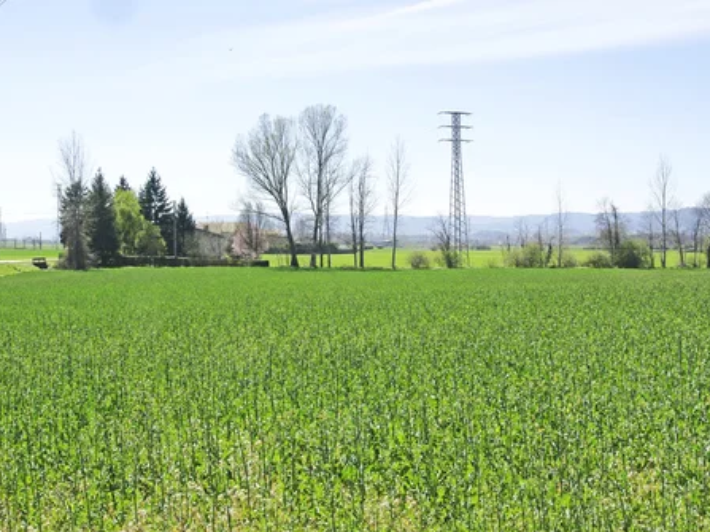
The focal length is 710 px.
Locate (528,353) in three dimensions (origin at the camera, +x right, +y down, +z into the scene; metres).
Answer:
(3.58, 1.81, 14.78)

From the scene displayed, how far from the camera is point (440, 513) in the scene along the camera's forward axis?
7240 millimetres

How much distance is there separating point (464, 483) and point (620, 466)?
198cm

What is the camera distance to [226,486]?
8.16m

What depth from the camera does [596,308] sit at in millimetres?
23846

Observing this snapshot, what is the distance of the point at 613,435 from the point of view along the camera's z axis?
8960 mm

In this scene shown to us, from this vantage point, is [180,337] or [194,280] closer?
[180,337]

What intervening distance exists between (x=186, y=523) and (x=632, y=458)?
16.9ft

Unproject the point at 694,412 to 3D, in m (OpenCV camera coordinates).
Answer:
(4.64, 2.00, 9.79)

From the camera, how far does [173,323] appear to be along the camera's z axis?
2271 centimetres

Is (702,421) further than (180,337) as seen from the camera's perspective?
No

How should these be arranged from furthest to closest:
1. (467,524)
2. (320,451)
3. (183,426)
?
1. (183,426)
2. (320,451)
3. (467,524)

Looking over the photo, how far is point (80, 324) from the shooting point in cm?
2264

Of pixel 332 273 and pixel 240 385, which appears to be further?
pixel 332 273

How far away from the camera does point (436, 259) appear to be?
7809cm

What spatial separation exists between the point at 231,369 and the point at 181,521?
6.84 m

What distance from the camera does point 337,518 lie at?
7.25 meters

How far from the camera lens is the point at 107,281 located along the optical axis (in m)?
48.2

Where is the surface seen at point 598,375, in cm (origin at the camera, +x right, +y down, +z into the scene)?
(427, 193, 1257)

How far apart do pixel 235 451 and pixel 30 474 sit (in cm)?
244

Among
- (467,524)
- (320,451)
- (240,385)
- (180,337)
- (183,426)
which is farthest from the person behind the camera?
(180,337)

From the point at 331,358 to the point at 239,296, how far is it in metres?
18.9

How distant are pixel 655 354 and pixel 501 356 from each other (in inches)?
121
